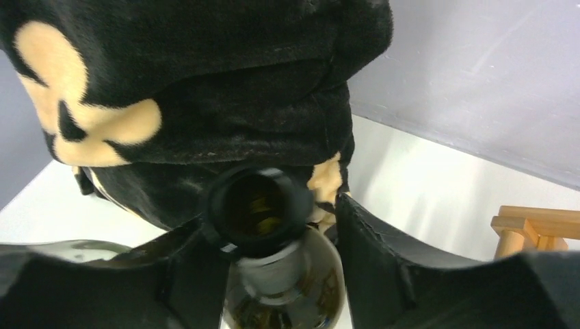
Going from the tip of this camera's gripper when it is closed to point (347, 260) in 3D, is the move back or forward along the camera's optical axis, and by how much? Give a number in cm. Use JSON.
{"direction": "back", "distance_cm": 2.8}

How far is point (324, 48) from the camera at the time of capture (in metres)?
0.194

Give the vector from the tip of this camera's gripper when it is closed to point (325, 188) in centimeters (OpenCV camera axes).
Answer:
(4.0, 0.7, 15.9)

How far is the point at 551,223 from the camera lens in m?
0.182

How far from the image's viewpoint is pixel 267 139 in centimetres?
22.8

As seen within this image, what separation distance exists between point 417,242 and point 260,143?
0.158 meters

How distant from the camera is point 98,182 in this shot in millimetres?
315

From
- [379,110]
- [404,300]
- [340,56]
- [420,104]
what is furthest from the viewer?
[379,110]

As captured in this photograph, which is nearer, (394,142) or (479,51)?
(479,51)

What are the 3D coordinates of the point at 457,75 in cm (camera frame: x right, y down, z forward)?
(19.3, -10.2, 33.5)

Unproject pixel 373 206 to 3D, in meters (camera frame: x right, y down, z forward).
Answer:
(0.108, 0.052, 0.378)

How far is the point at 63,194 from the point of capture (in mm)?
434

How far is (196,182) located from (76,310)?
0.698 ft

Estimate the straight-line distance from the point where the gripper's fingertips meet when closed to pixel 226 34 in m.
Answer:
0.090

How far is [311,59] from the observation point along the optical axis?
197 mm

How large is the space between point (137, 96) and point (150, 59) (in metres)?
0.023

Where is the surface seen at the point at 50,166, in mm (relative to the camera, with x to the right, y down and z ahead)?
(-375, 2, 462)

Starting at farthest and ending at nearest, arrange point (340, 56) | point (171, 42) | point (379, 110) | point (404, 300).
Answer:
point (379, 110), point (340, 56), point (171, 42), point (404, 300)

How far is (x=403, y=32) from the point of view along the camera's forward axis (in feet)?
1.062

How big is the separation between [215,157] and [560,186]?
0.421 meters

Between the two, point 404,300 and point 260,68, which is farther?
point 260,68

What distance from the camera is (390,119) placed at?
437 mm

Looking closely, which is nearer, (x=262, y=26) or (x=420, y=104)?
(x=262, y=26)

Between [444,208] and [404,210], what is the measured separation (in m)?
0.048

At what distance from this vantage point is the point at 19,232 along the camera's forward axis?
0.411 meters

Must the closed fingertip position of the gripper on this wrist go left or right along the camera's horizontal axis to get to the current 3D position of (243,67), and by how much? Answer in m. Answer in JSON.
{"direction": "left", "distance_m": 0.025}

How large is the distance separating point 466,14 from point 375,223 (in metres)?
0.276
